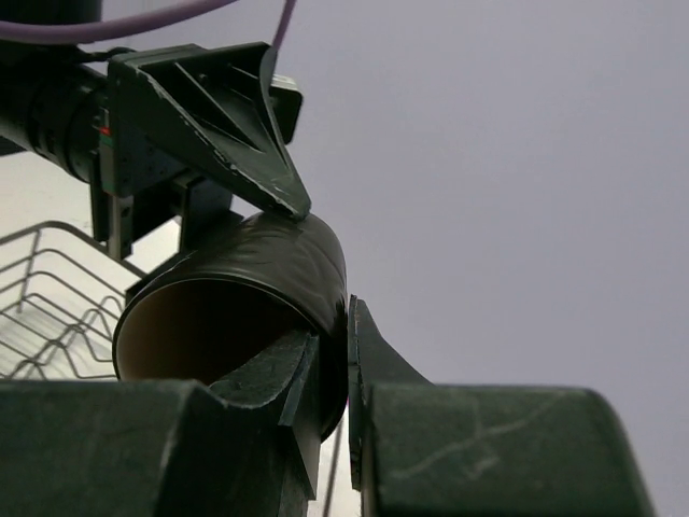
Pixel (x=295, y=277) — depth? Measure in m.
0.121 m
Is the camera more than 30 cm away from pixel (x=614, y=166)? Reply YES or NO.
YES
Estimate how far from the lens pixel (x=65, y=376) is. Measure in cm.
45.3 cm
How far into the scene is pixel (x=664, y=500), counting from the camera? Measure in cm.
56.4 cm
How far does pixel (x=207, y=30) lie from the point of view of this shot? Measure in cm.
71.6 cm
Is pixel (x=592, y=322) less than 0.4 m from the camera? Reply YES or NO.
NO
